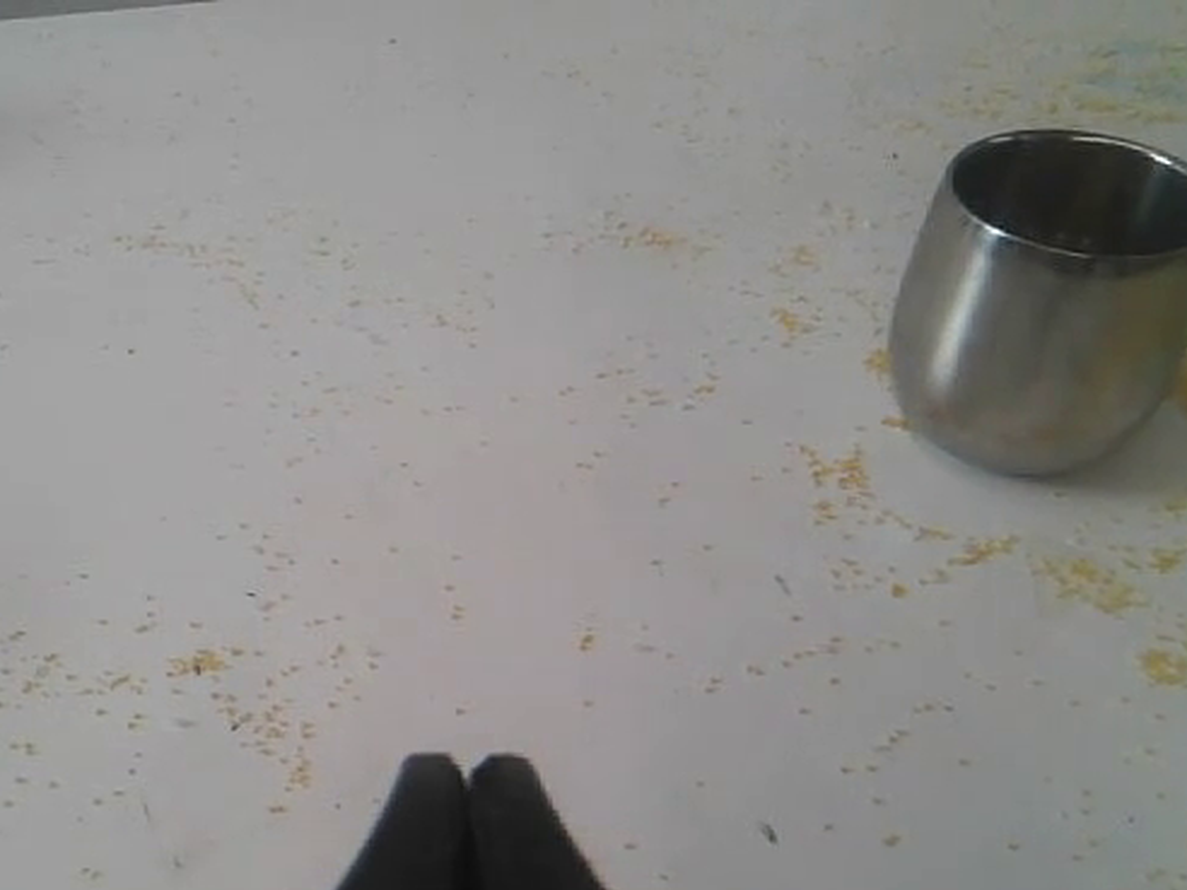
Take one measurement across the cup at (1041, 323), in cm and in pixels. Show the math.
True span ≈ 9.4 cm
Endpoints: (989, 471), (1108, 137)
Span in the image = √((1108 - 989)² + (471 - 137)²) = 355 px
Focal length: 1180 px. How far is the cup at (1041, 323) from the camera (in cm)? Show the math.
Distance = focal length · true span / span in the image = 1180 · 9.4 / 355 = 31.2 cm
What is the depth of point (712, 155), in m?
0.491
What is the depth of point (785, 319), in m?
0.406
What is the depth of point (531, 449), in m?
0.363
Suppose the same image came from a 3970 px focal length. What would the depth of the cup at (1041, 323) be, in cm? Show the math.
Distance = focal length · true span / span in the image = 3970 · 9.4 / 355 = 105.1 cm
